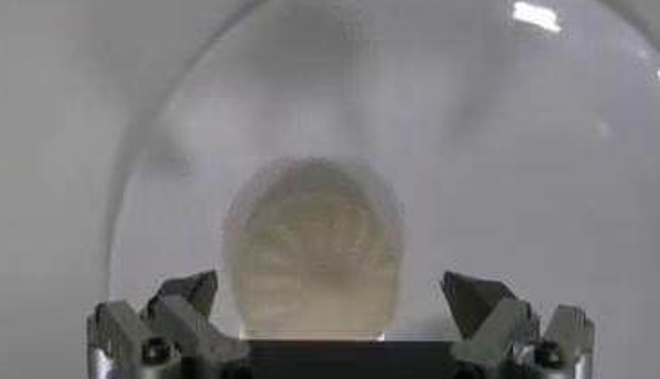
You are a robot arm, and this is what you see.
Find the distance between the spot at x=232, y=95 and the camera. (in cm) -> The depth is 26.9 cm.
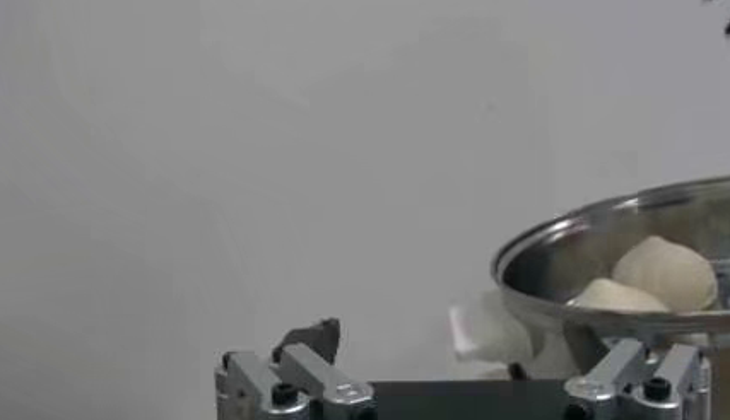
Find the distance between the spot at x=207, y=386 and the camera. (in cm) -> The depth is 68.5 cm.
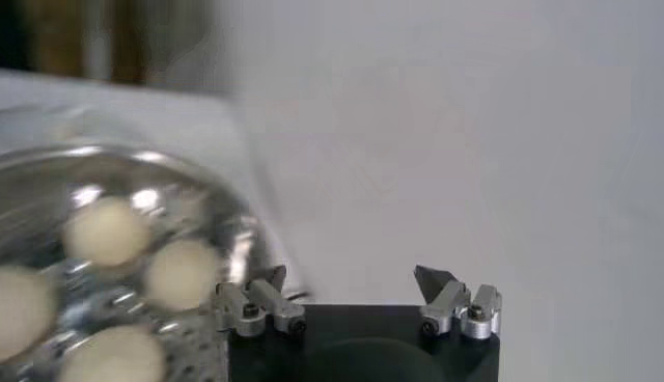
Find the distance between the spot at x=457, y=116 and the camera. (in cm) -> The depth is 35.9 cm.
